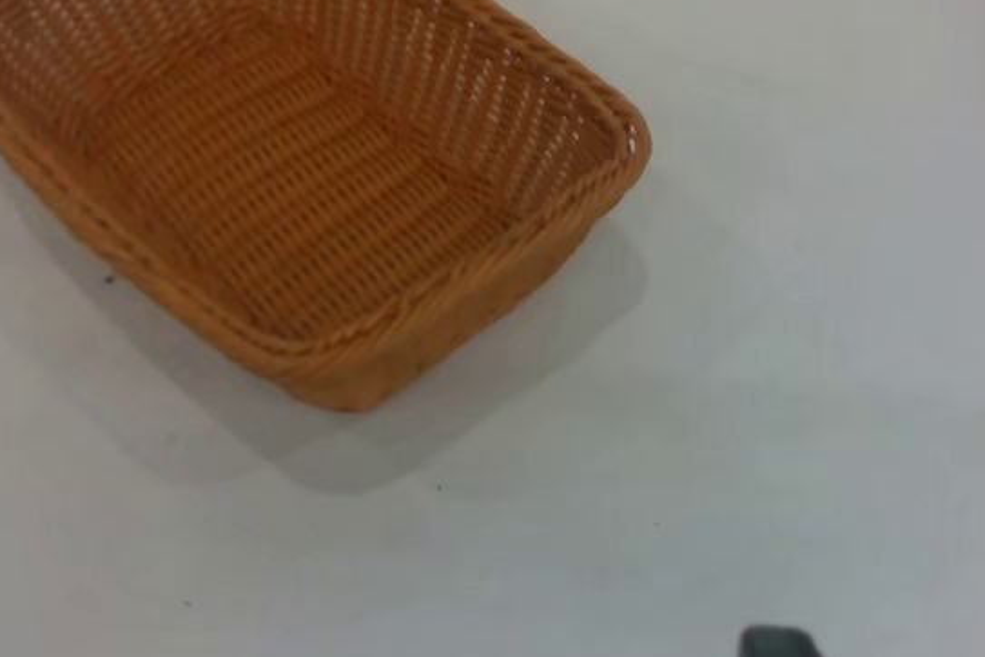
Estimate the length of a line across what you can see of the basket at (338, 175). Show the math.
Real size ≈ 22.2 cm
Opposite edges: (42, 197), (621, 197)
Size in pixels = 621 - 42 = 579 px
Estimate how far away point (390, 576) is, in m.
0.449
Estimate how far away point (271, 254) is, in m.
0.517
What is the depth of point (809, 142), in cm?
57.5
